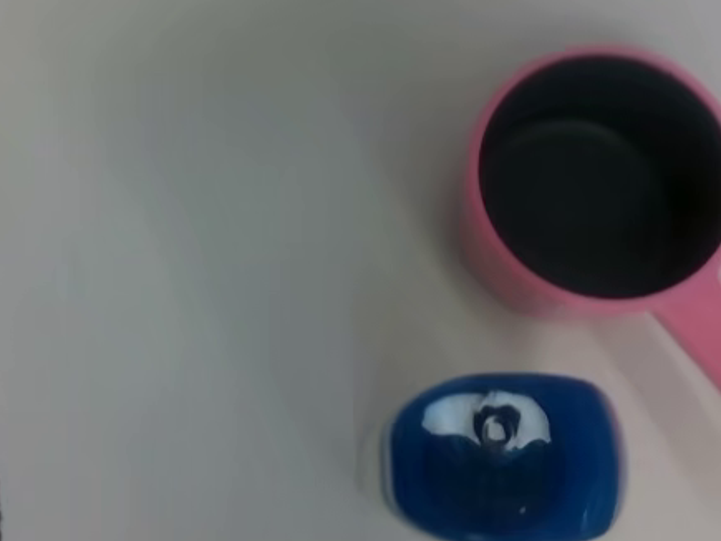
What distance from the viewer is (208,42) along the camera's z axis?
365 mm

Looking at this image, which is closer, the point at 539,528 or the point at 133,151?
the point at 539,528

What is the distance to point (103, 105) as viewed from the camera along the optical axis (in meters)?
0.36

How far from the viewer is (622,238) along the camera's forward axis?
0.35 m

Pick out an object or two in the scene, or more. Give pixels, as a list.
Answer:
- blue cap (501,458)

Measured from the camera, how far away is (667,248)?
349 millimetres

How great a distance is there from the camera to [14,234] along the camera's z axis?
13.57 inches

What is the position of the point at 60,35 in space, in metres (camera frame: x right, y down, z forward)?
(-0.109, -0.085, 0.362)

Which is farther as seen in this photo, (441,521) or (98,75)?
(98,75)

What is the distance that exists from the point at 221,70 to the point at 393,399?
13.4 centimetres

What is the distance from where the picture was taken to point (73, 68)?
0.36m

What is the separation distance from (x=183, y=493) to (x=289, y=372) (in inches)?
2.05

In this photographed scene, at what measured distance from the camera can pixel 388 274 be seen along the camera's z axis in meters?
0.35

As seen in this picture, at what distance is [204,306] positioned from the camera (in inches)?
13.51

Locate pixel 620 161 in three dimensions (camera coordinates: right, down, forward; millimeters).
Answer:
(92, -39, 356)

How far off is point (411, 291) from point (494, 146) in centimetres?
5.9

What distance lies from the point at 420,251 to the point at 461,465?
0.574 feet
